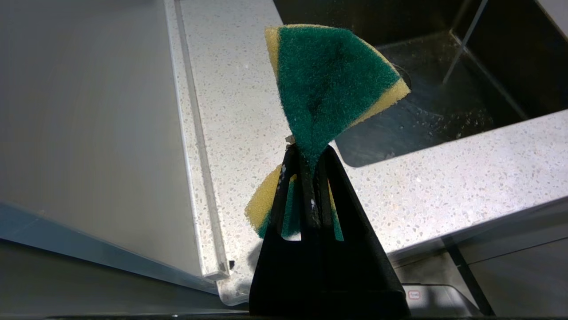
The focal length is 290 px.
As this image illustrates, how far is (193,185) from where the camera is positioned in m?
0.291

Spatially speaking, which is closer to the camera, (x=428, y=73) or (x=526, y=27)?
(x=526, y=27)

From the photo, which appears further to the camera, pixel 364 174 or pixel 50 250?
pixel 364 174

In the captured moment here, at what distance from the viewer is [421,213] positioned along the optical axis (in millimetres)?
309

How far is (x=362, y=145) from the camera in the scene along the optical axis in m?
0.625

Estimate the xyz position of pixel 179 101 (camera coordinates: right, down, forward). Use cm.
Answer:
(-12.2, -7.3, 33.6)

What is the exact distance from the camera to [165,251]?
18.3 cm

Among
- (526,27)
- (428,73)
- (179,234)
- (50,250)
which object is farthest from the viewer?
(428,73)

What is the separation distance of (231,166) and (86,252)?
0.229 meters

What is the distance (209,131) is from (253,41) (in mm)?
178

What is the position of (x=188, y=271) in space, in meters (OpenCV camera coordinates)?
(-0.072, 0.081, 0.216)

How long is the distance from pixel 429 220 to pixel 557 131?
23.8cm

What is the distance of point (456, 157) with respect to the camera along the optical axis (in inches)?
13.74

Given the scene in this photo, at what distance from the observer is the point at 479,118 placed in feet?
2.104

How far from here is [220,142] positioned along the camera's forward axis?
1.194 ft

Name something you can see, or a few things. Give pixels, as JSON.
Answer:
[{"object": "green-and-yellow sponge", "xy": [330, 82]}]

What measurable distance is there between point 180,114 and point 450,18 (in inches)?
28.50

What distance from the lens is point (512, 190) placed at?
0.319 m
